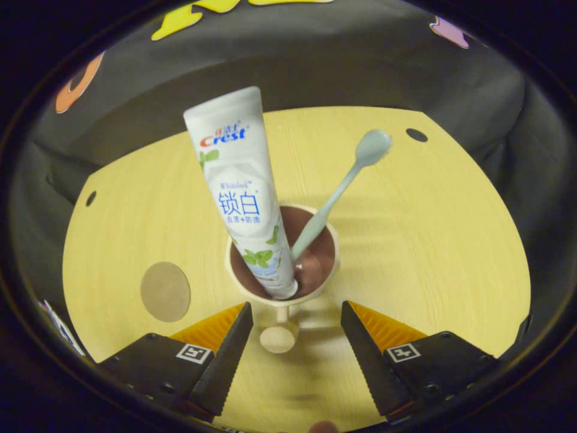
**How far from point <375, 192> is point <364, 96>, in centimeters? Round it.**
Approximately 30 cm.

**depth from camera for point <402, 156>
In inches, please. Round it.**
Approximately 12 in.

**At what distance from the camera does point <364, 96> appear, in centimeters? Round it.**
Approximately 36 cm.

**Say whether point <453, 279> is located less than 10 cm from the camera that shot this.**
No.

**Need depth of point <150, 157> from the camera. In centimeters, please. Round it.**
Approximately 36 cm.

